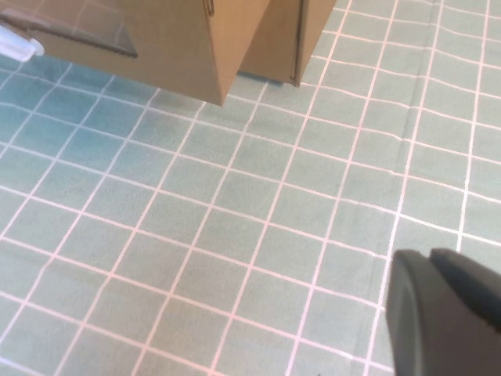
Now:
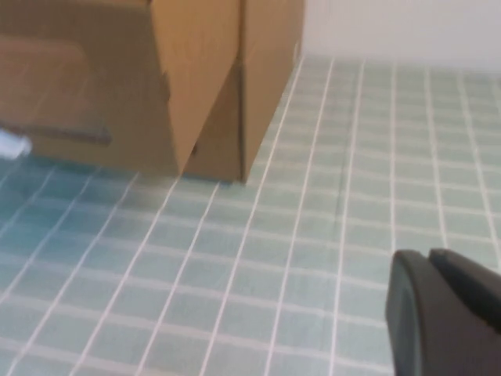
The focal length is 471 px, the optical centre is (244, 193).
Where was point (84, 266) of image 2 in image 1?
[114, 172]
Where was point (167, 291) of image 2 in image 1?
[203, 210]
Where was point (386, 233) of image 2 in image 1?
[460, 164]
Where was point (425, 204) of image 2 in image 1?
out of view
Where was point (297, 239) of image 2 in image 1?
[353, 162]
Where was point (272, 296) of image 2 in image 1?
[319, 229]
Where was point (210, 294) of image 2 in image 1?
[249, 219]
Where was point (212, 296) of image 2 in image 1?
[252, 221]
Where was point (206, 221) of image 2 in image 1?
[250, 129]
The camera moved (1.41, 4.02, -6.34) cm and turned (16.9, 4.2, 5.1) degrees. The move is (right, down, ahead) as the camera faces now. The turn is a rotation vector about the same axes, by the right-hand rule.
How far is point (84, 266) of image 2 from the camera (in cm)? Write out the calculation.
In image 1: (114, 172)
Lens distortion: small
Corrected for the turn = (114, 172) rotated by (-16.9, -4.2, -5.1) degrees = (75, 329)
Shift in y = 329 − 266 = 63 px
Pixels from centre = 329 − 193 = 136 px
Depth = (focal length × move down − pixels from centre × move ahead) / shift = (471 × 4.02 − 136 × (-6.34)) / 63 = (1893.42 − (-862.24)) / 63 = 2755.66 / 63 = 43.7 cm
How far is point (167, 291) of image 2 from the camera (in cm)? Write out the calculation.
In image 1: (203, 210)
Lens distortion: small
Corrected for the turn = (203, 210) rotated by (-16.9, -4.2, -5.1) degrees = (173, 361)
Shift in y = 361 − 291 = 70 px
Pixels from centre = 361 − 193 = 168 px
Depth = (focal length × move down − pixels from centre × move ahead) / shift = (471 × 4.02 − 168 × (-6.34)) / 70 = (1893.42 − (-1065.12)) / 70 = 2958.54 / 70 = 42.3 cm
